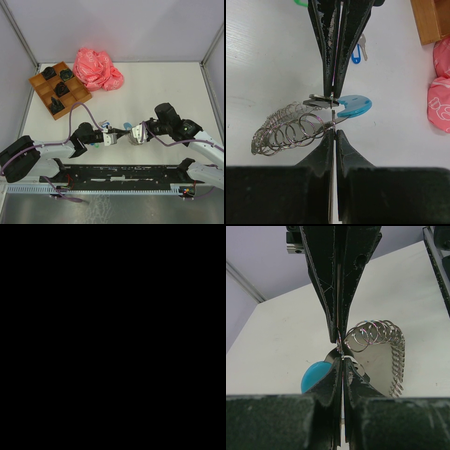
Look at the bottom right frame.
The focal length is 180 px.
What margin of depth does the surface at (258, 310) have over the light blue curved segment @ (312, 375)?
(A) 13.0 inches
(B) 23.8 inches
(B)
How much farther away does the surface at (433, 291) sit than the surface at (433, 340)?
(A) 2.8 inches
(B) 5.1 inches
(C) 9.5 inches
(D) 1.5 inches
(A)
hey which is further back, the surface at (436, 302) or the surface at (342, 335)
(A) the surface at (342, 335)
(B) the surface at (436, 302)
(B)
